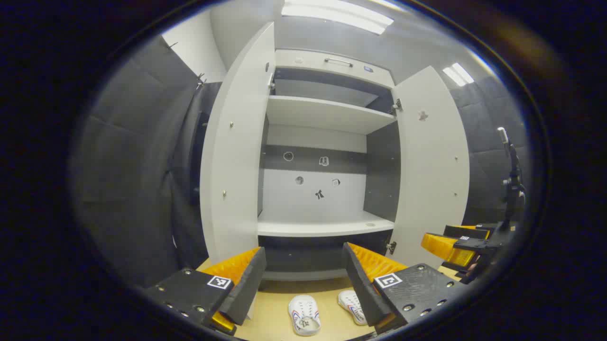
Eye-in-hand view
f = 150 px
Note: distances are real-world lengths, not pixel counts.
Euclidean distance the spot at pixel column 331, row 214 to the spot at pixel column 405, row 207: 35 cm
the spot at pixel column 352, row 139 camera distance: 70 cm
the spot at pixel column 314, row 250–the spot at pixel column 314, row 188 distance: 32 cm
